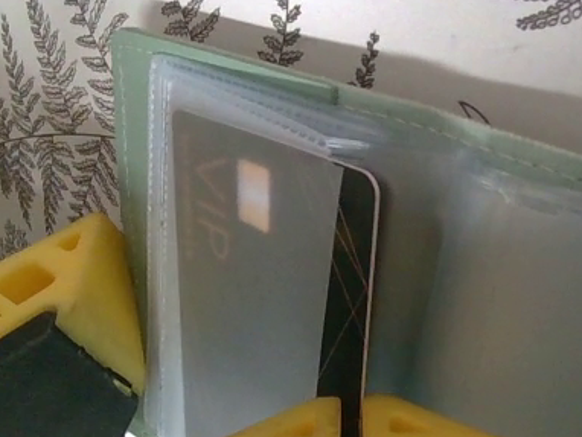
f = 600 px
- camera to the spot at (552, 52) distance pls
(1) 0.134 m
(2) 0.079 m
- 2
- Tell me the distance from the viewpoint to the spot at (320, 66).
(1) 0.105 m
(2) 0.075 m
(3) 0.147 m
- 1
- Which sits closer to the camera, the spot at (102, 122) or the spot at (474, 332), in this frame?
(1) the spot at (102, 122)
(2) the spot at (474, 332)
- 2
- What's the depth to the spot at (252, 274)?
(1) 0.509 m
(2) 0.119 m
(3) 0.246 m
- 2
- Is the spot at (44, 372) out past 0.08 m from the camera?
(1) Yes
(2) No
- 1
